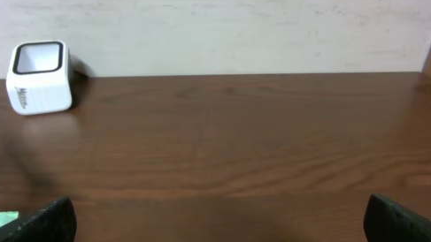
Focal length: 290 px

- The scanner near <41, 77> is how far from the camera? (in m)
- Roughly 0.435m.
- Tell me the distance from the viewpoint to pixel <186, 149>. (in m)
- Roughly 0.395m.
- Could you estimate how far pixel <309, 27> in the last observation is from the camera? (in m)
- Roughly 0.584m.
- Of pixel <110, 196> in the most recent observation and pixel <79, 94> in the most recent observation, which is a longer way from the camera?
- Pixel <79, 94> in the most recent observation.
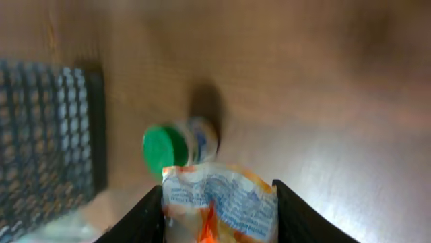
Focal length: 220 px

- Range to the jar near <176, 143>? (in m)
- Roughly 0.251m.
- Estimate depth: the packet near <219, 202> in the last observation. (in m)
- Roughly 0.078m.
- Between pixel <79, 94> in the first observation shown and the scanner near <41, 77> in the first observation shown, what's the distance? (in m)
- Roughly 0.098m.
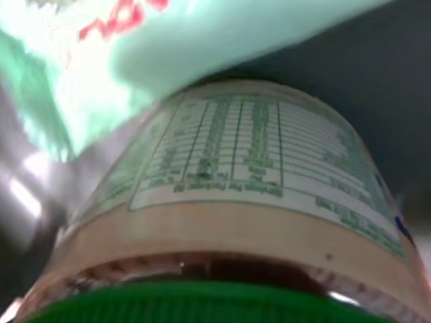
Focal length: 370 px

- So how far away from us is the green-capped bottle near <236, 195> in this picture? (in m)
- Roughly 0.058m.
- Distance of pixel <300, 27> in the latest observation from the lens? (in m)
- Roughly 0.060m.
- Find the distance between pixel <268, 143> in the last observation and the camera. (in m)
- Roughly 0.069m.
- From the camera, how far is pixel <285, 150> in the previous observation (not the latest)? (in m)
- Roughly 0.248m.
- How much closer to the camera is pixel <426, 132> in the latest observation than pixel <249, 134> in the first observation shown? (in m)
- 0.340m.
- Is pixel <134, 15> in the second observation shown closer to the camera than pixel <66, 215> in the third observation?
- No.
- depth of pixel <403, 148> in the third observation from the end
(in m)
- Roughly 0.405m.
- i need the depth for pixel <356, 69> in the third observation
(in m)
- Roughly 0.086m.
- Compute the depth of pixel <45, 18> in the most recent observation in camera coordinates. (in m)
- Roughly 0.062m.
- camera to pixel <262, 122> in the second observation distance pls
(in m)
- Roughly 0.262m.
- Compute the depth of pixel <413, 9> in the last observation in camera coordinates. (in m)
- Roughly 0.077m.
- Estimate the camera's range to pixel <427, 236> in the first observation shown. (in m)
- Roughly 0.069m.
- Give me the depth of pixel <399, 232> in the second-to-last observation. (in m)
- Roughly 0.188m.
